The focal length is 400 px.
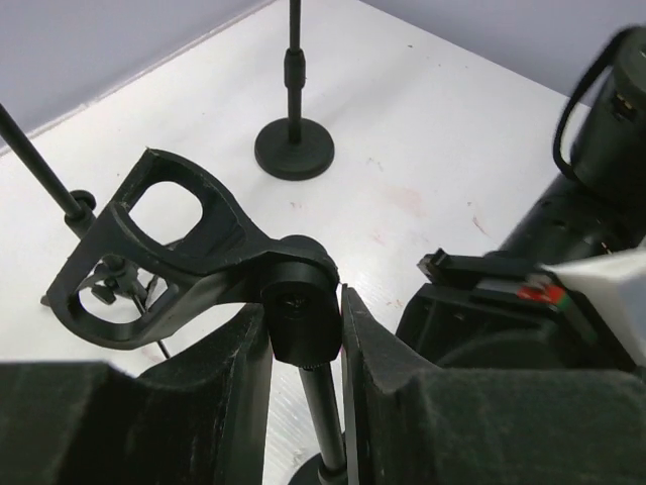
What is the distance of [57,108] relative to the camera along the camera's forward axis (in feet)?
1.838

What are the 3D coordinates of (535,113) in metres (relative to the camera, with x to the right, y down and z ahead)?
(0.339, -0.216, 0.633)

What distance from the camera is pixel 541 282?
163 millimetres

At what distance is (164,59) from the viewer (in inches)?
25.33

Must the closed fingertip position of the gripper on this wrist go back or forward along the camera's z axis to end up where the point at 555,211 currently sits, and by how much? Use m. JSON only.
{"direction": "forward", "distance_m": 0.058}

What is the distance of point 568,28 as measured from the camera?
2.077 feet

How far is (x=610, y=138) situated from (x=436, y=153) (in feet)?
1.344

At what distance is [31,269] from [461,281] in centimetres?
46.0

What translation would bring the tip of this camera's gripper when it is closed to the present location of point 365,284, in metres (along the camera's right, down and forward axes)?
(0.052, 0.024, 0.304)

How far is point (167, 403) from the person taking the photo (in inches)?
1.75

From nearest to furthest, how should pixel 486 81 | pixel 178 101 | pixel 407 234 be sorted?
pixel 407 234 → pixel 178 101 → pixel 486 81

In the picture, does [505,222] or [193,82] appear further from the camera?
[193,82]

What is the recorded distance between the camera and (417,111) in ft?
2.018

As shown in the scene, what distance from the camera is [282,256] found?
0.104 m

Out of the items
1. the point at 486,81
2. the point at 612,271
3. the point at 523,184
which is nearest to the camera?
the point at 612,271

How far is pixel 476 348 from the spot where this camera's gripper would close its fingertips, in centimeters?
8.3

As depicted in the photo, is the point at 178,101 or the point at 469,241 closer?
the point at 469,241

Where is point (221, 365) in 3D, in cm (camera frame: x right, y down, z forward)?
(-2.1, 2.3, 7.8)

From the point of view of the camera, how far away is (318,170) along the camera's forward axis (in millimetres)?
528

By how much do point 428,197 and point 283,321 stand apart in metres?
0.449

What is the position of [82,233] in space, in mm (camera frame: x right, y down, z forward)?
(-181, -10, 292)

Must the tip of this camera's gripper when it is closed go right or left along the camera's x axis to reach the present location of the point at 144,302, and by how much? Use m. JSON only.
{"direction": "left", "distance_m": 0.180}

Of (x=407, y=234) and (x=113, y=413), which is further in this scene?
(x=407, y=234)

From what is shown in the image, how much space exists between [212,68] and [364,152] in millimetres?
297

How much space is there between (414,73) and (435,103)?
8.0 centimetres

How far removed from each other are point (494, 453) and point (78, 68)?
69.4cm

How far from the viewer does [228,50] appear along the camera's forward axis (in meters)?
0.667
